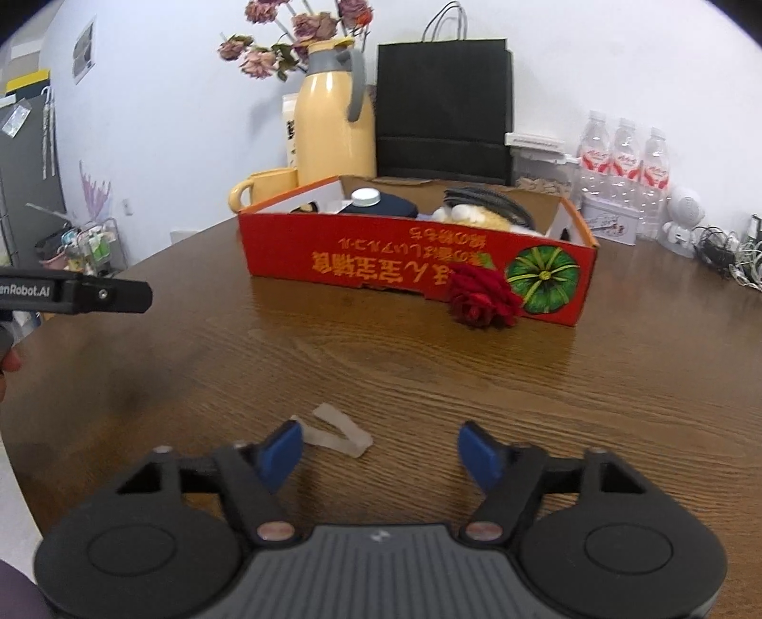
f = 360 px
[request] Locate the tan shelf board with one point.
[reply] I don't see any tan shelf board in this image.
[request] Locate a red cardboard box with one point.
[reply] (362, 257)
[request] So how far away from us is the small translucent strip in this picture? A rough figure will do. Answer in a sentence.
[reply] It's about 0.17 m away.
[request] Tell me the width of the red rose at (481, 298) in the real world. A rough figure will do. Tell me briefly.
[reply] About 0.05 m.
